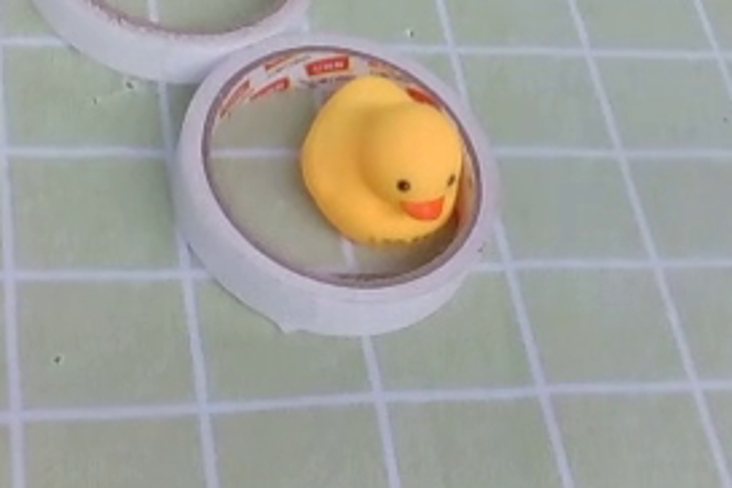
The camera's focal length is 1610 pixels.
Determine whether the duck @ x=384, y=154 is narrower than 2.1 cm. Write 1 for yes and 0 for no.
0
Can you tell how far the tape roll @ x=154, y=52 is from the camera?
around 0.478 m
